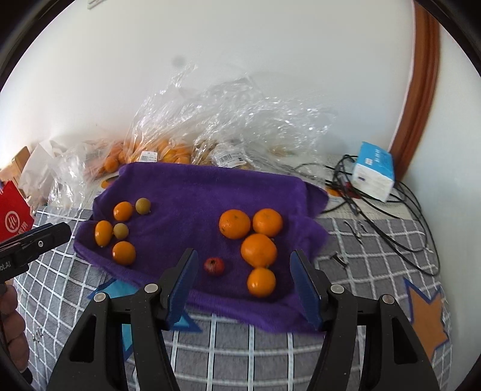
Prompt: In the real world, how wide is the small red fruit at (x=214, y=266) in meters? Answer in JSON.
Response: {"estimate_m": 0.025}

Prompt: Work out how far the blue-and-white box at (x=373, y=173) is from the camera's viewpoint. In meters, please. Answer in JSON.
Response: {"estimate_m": 0.284}

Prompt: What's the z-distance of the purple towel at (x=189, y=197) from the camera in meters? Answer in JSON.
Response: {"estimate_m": 0.299}

